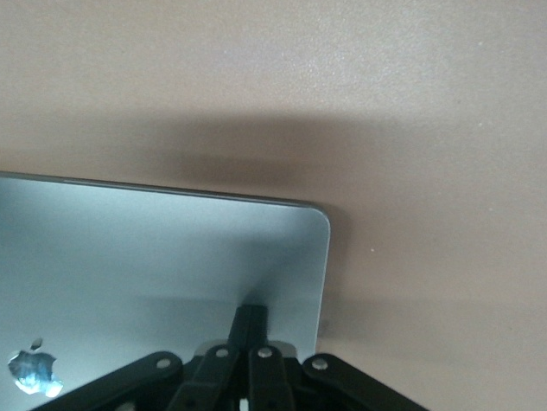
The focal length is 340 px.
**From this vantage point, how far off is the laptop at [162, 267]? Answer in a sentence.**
The depth is 160mm.

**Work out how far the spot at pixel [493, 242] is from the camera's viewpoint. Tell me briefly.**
Around 149mm.

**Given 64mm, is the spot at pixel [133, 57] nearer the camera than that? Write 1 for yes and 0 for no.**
0

